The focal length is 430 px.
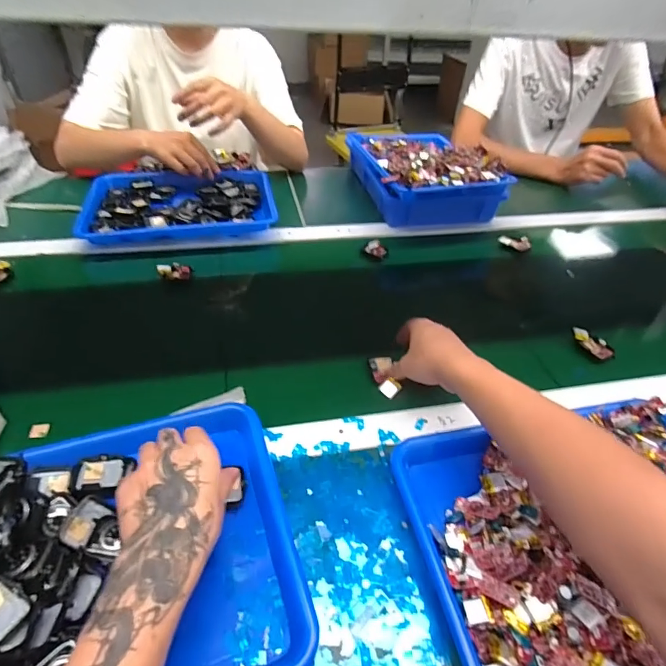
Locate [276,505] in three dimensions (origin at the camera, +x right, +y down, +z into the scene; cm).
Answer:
(-5.0, 15.4, 38.6)

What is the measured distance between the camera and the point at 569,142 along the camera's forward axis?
1.160m

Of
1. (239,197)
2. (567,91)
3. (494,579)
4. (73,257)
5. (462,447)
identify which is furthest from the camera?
(567,91)

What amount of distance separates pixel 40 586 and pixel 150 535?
0.106 m

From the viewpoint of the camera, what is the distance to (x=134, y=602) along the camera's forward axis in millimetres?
261

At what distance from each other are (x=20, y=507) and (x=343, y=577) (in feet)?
0.900

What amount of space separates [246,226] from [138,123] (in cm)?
48.2

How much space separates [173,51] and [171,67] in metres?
0.030

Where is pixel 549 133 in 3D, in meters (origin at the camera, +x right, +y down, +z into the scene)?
(0.555, -0.511, 1.105)

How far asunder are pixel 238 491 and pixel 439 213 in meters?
0.605

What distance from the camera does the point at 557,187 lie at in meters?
0.996

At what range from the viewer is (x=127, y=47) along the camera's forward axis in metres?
0.883

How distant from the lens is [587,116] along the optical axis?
1.103 metres

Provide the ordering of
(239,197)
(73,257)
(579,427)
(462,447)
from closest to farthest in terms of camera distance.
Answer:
(579,427) → (462,447) → (73,257) → (239,197)

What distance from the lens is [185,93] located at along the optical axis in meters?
0.683

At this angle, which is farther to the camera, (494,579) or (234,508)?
(234,508)

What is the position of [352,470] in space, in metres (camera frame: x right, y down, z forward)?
(0.020, 0.141, 0.440)

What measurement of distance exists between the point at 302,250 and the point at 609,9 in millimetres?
545

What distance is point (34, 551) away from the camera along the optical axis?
0.336 metres

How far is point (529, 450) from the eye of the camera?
0.334m

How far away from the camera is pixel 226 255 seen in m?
0.735

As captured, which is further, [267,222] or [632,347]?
[632,347]

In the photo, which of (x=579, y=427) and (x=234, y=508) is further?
(x=234, y=508)
